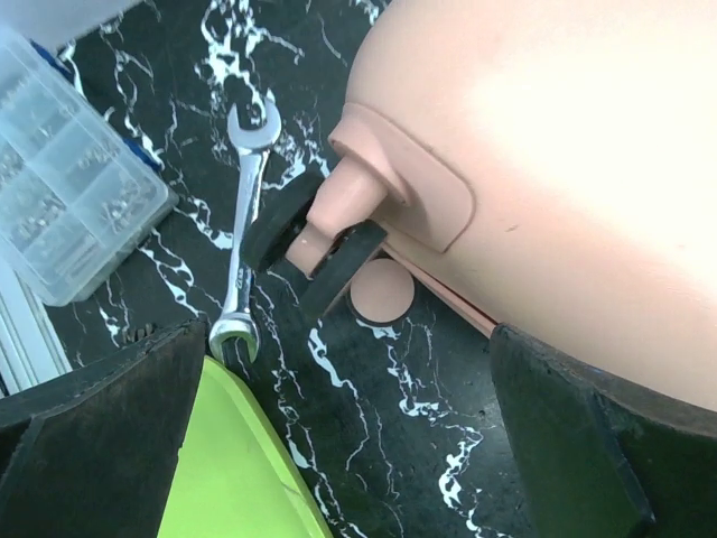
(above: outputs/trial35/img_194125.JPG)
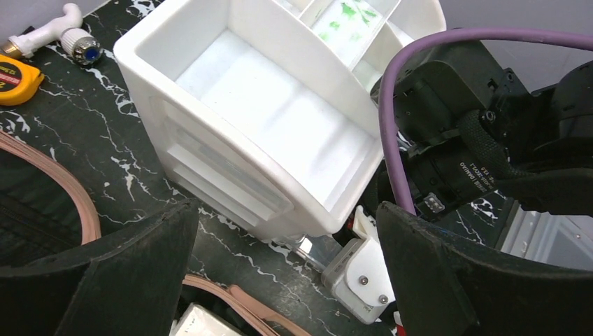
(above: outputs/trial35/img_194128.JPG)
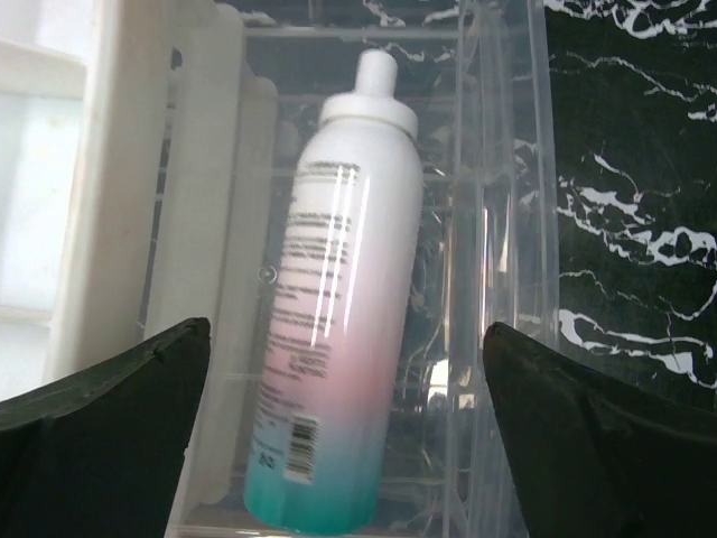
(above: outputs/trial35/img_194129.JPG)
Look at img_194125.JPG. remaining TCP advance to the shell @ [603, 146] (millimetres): 54
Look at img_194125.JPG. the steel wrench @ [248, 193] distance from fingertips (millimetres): 287
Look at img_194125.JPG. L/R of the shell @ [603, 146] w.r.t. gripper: right
